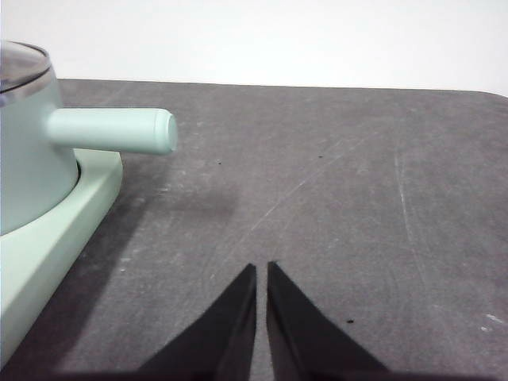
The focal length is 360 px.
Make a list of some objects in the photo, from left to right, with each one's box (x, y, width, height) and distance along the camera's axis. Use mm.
- mint green pot: [0, 41, 177, 194], 235 mm
- mint green stove: [0, 41, 177, 326], 263 mm

